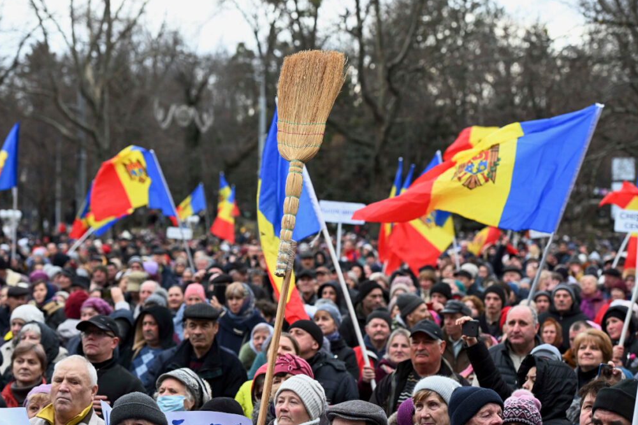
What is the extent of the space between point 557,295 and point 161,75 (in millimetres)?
44156

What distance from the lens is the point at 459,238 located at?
1455 inches

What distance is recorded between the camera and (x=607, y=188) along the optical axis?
37148mm

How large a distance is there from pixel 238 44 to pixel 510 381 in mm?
25438

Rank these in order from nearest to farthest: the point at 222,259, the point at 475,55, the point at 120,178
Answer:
the point at 120,178 < the point at 222,259 < the point at 475,55

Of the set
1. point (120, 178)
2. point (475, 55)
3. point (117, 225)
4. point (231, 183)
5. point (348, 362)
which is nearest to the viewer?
point (348, 362)

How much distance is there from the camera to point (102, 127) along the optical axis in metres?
28.5

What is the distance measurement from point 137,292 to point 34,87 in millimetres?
28267

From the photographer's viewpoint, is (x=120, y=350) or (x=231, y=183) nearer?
(x=120, y=350)

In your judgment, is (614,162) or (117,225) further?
(117,225)

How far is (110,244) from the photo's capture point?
80.8 feet

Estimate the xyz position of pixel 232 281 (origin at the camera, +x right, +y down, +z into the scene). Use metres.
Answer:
(-0.98, 0.78, 9.60)

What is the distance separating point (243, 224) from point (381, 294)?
41505 millimetres

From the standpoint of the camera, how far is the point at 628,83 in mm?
15665

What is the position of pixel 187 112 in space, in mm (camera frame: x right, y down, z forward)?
(-6547, -4966, 41828)

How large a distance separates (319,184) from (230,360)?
3763cm

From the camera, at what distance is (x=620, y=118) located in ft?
61.4

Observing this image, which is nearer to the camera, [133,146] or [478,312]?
[478,312]

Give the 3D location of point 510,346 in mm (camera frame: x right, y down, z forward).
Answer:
(1504, 1053, 6636)

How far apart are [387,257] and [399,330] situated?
6.28 metres

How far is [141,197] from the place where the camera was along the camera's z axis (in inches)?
528

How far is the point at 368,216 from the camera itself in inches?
273

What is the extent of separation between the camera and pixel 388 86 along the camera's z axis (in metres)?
25.3
